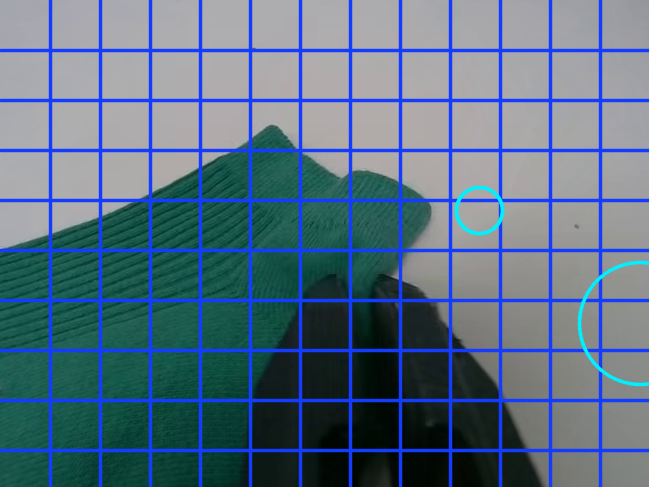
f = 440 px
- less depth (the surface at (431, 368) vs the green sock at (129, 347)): the surface at (431, 368)
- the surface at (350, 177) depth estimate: 11.4 centimeters
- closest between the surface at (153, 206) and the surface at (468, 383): the surface at (468, 383)
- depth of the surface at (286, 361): 6.6 centimeters
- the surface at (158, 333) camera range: 9.7 centimeters
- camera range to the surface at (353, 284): 9.2 centimeters
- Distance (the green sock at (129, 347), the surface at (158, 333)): 0.7 centimeters
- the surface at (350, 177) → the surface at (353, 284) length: 3.3 centimeters
